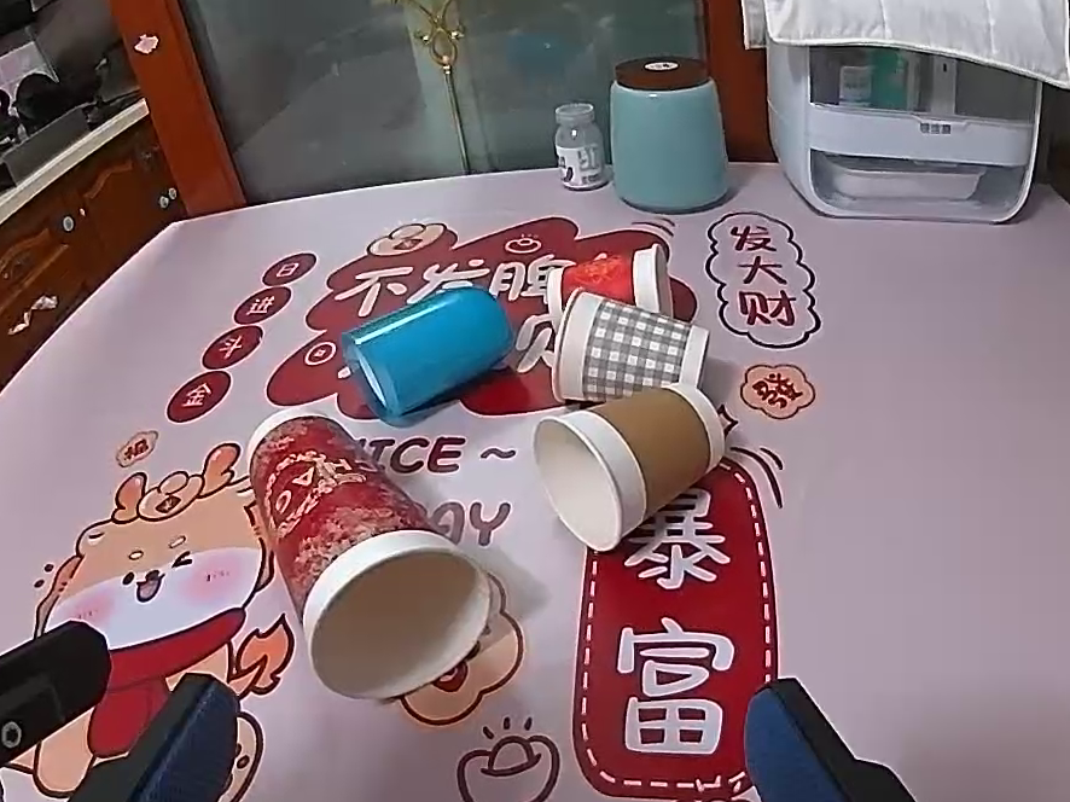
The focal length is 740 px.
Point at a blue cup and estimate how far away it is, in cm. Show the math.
Pixel: (429, 352)
Edge pixels: (409, 305), (452, 395)
Size in the image = √((452 − 409)² + (395 − 305)²) = 100 px
Actual size ≈ 6.8 cm
Distance = focal length × actual size / size in the image = 740 × 6.8 / 100 = 50.3 cm
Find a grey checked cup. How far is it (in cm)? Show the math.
Pixel: (628, 364)
Edge pixels: (553, 342), (697, 379)
Size in the image = √((697 − 553)² + (379 − 342)²) = 149 px
Actual size ≈ 8.7 cm
Distance = focal length × actual size / size in the image = 740 × 8.7 / 149 = 43.2 cm
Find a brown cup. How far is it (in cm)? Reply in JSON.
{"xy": [634, 460], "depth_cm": 35.5}
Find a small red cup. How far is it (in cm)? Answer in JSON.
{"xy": [616, 275], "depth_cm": 47.3}
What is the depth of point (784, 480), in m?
0.403
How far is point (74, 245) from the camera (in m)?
1.583
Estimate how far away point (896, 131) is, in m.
0.521
